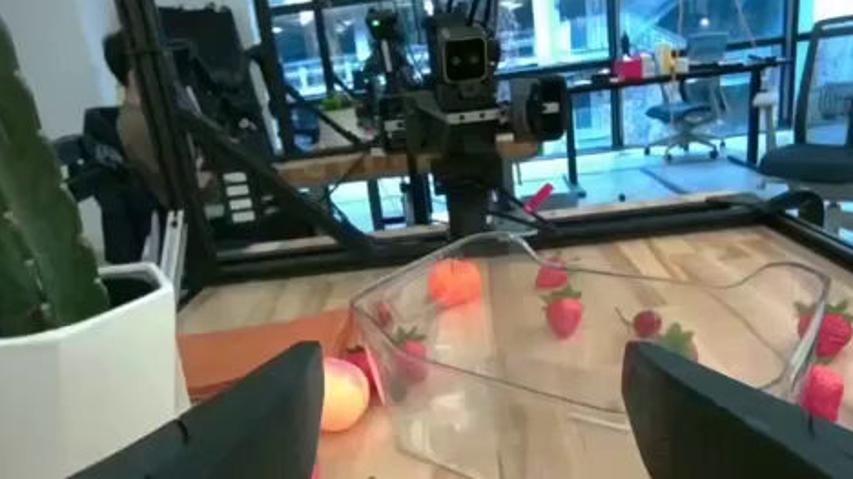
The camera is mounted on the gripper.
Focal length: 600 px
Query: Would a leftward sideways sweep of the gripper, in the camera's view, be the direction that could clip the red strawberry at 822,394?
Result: no
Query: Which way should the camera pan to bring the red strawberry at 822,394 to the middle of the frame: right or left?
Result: right
